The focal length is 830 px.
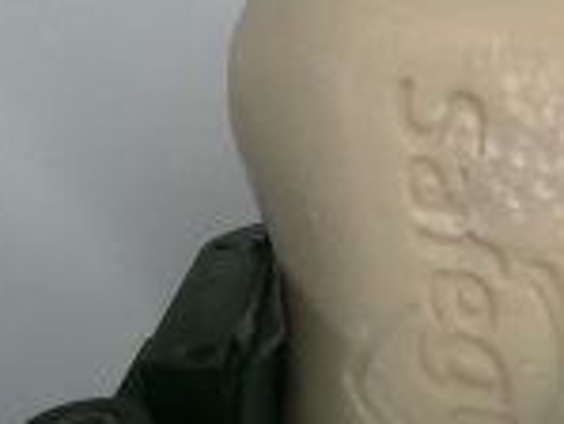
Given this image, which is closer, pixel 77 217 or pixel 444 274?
pixel 444 274

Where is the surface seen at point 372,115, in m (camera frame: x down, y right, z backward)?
(-0.009, 0.009, -0.079)

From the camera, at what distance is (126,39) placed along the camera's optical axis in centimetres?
18.0

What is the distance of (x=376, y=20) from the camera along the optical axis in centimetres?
7.9

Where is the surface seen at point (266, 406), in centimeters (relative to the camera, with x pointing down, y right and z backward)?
(2.0, -0.1, -8.3)

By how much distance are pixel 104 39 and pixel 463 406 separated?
126 mm

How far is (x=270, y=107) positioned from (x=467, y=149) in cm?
2.0

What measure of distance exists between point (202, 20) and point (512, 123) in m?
0.115

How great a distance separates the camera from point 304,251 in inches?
3.31

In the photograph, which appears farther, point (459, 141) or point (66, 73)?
point (66, 73)

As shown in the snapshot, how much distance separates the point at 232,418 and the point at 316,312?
1.6 cm

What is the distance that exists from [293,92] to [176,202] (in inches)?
3.73

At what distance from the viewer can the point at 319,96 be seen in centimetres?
8.0

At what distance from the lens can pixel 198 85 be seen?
178mm

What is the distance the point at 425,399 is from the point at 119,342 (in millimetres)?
99

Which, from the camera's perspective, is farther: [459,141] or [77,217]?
[77,217]

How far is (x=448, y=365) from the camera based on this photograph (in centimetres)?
8.0

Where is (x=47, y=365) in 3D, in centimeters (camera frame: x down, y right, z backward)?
(3.0, -4.5, -16.7)

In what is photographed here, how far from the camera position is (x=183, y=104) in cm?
17.7

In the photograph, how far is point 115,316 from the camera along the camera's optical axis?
0.169 meters

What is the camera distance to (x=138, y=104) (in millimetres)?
177
